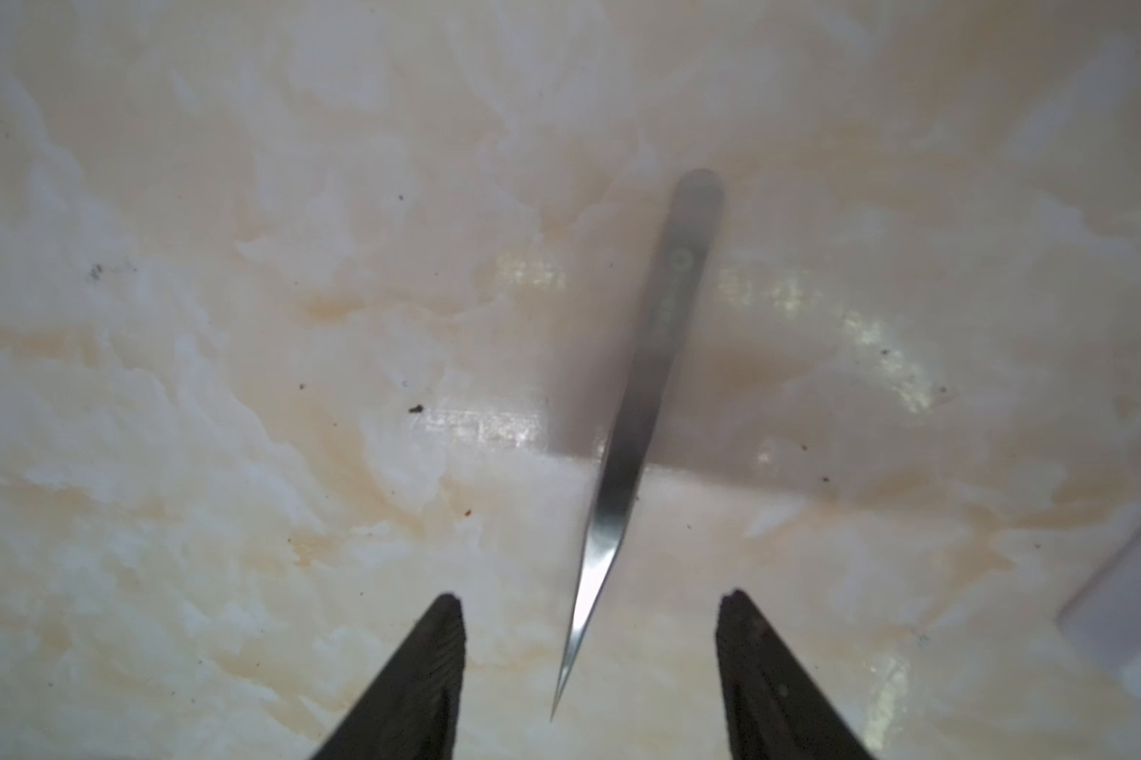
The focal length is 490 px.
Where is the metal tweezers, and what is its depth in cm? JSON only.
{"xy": [694, 214], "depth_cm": 10.5}
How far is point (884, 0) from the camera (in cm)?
9.0
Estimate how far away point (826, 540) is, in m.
0.12
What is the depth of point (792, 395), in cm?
11.3
